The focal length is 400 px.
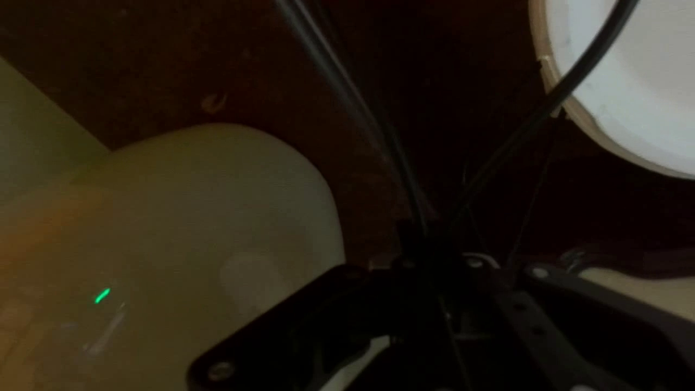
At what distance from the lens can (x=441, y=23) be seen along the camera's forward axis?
0.328 metres

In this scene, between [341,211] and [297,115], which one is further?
[341,211]

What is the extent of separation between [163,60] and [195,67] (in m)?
0.024

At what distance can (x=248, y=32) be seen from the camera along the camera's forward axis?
234 millimetres

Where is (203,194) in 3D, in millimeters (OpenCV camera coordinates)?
(-83, -1, 229)

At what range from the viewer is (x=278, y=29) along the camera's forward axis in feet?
0.748

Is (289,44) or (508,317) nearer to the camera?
(508,317)

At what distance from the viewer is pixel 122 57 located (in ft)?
0.898

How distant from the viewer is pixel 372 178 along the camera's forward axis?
29.8 centimetres

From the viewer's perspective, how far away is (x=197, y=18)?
9.29 inches

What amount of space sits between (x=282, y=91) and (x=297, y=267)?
11.3cm

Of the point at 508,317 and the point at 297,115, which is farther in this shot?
the point at 297,115

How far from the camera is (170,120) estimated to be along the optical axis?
30.5 cm

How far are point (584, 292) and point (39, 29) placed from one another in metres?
0.353

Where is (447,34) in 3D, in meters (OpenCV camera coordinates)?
(0.082, -0.136, 0.333)

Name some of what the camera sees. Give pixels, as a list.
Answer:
- black cable (573, 79)

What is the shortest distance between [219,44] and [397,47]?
160 mm

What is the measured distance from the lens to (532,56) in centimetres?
31.9
